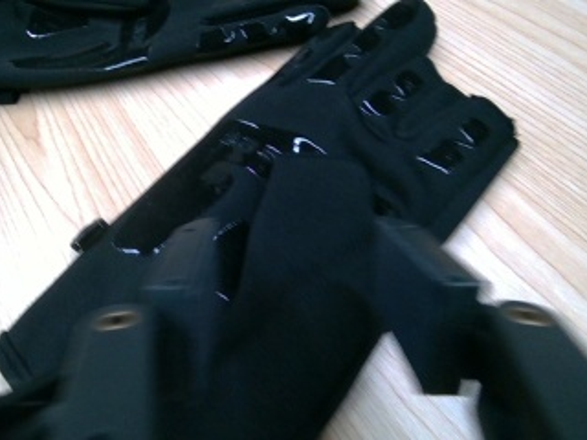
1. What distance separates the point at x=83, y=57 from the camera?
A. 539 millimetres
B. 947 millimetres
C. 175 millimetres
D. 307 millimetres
C
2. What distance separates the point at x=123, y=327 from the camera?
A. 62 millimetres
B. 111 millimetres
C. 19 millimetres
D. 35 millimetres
A
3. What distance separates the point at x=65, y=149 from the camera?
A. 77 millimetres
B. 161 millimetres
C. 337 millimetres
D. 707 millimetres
B
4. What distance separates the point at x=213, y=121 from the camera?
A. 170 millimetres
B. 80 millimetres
A
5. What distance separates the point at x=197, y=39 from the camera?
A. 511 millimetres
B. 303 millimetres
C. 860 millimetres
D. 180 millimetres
D
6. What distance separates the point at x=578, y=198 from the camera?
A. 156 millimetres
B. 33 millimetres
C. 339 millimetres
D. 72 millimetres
A
